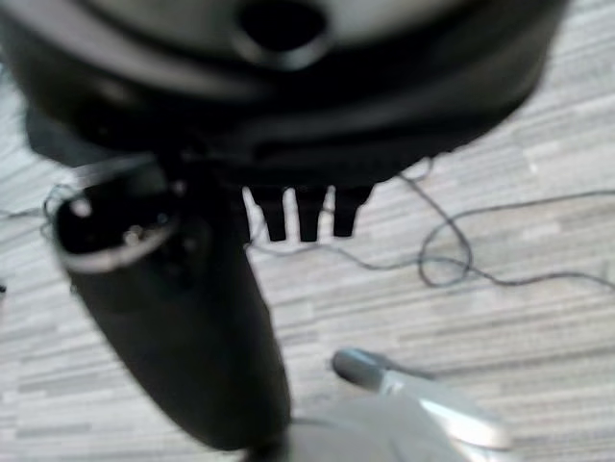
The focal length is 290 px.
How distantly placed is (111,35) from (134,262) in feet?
0.131

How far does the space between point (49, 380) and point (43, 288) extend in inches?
12.10

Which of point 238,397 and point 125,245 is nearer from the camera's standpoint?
point 125,245

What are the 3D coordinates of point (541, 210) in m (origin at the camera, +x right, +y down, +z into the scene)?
(0.427, -0.051, 0.528)

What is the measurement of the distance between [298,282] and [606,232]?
0.567m

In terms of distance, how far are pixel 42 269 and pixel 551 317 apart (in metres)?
1.435

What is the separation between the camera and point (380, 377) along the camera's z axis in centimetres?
50.6

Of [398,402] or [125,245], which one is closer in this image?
[125,245]

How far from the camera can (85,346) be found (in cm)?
84.7

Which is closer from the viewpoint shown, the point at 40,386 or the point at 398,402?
the point at 398,402

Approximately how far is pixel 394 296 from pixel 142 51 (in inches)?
23.27

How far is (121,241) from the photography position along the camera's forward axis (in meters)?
0.062

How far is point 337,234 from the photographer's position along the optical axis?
0.474 ft

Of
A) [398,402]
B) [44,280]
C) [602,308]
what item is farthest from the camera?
[44,280]

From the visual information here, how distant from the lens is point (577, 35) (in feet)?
1.847

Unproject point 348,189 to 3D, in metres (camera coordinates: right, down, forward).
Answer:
(0.015, -0.018, 0.106)

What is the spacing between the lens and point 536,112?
0.564m

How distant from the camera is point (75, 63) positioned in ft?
0.134

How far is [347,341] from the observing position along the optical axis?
58.9 centimetres

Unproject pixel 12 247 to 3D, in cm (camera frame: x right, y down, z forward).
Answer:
(-114.1, 3.8, 110.7)

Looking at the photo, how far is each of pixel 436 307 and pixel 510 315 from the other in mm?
120

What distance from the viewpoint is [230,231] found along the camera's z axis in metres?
0.073

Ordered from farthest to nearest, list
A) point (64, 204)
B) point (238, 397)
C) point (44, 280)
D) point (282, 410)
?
point (44, 280)
point (282, 410)
point (238, 397)
point (64, 204)
